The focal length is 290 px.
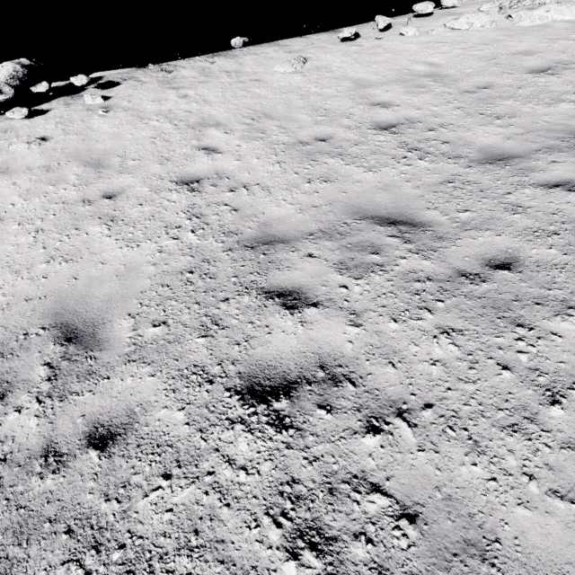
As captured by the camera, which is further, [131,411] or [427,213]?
[427,213]

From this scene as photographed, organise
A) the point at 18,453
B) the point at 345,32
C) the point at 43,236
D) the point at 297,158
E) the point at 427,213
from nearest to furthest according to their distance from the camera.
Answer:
the point at 18,453, the point at 427,213, the point at 43,236, the point at 297,158, the point at 345,32

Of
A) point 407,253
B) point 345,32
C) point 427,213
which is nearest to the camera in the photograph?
point 407,253

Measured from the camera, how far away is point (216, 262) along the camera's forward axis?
377 centimetres

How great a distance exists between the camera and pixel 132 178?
5305mm

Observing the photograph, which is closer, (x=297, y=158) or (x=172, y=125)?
(x=297, y=158)

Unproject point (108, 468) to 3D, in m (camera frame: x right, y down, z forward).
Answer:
(-1.34, 1.35, 2.15)

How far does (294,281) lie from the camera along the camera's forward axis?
10.9 feet

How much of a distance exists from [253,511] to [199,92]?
9.40 meters

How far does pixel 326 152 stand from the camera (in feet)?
18.0

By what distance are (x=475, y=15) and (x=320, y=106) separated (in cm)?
669

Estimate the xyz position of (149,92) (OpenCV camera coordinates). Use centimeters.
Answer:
(-393, -556, 819)

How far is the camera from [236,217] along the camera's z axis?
4.45 meters

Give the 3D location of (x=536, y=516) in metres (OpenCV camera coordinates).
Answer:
(1.44, 1.32, 1.66)

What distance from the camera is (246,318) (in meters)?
3.00

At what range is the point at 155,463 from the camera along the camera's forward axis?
2131mm

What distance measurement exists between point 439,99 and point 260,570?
8.35m

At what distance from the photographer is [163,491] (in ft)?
6.55

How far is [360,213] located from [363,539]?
3638mm

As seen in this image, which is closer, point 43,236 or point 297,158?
point 43,236

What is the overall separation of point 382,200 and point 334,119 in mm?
3207

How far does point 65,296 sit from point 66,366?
1200 mm

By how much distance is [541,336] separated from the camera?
2.43 metres
